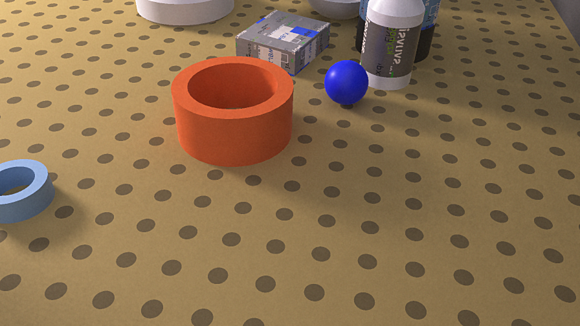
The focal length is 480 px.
From the camera, how far is the box @ (x=284, y=40), in mm?
513

How far back from the lens is the ball @ (x=346, y=82), in mm?
442

quick q: pixel (x=22, y=211) farther from cam than pixel (x=574, y=122)?
No.

Tell me if pixel (x=235, y=107) is farther away than pixel (x=547, y=247).
Yes.

Distance from the ball @ (x=346, y=82) to the box @ (x=284, y=40), in mm?
109

Give me the depth of pixel (x=97, y=130). (in mm)
428

Distance of pixel (x=405, y=35) from the lens, in mm?
458

